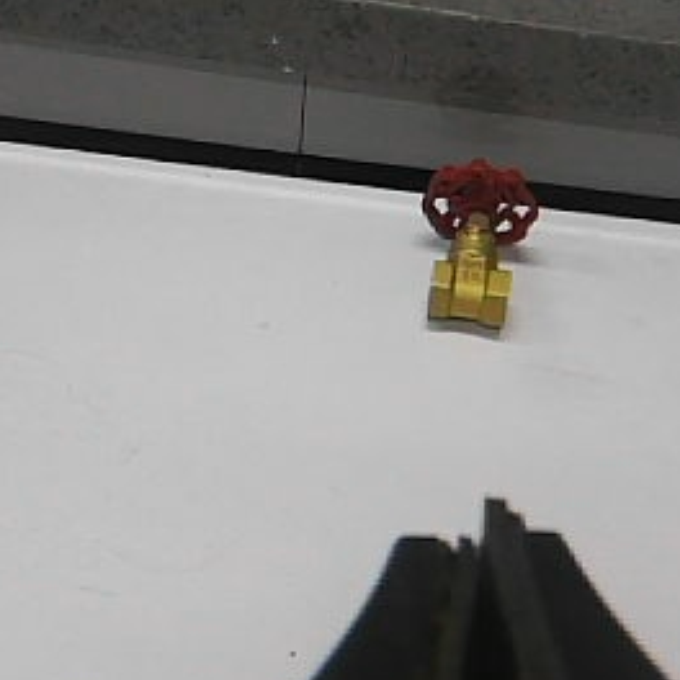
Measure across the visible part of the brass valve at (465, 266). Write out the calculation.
True span: about 3.1 cm
Endpoints: (439, 262), (510, 274)
Span in pixels = sqrt((510 - 439)^2 + (274 - 262)^2) = 72 px
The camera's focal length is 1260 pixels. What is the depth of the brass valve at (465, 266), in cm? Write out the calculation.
Distance from the camera = focal length * true span / span in pixels = 1260 * 3.1 / 72 = 54.2 cm
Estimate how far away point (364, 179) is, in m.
0.620
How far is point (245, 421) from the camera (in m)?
0.477
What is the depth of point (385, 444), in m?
0.477
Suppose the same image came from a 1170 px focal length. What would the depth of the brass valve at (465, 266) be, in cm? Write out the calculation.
Distance from the camera = focal length * true span / span in pixels = 1170 * 3.1 / 72 = 50.4 cm
